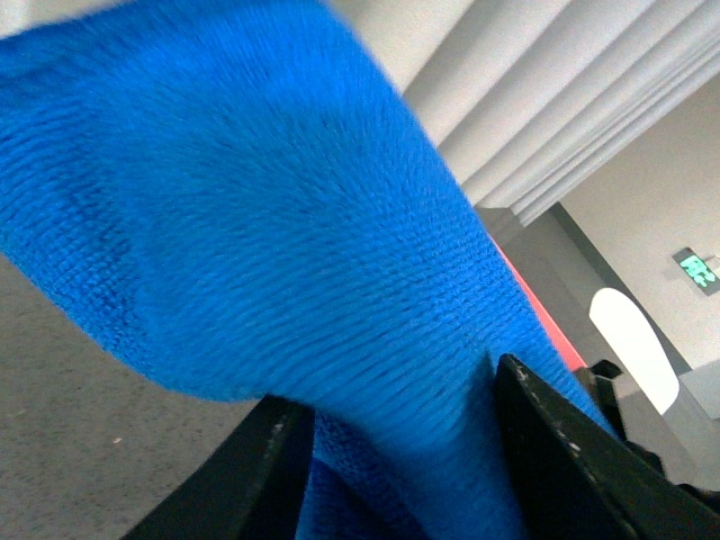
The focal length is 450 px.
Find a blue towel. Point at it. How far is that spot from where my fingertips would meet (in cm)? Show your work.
Where the fingertips would meet: pixel (398, 371), depth ≈ 10.2 cm
Blue towel: pixel (226, 196), depth ≈ 8.7 cm
Ahead = object depth − fingertip depth = 8.7 − 10.2 = -1.5 cm
Right of the fingertips ≈ -3.5 cm
Down from the fingertips ≈ -3.7 cm
Total distance = √(ahead² + right² + down²) = √((-1.5)² + (-3.5)² + (-3.7)²) = 5.3 cm
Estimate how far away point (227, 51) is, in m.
0.096
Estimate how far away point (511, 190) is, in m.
0.903
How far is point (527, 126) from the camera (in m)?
0.730
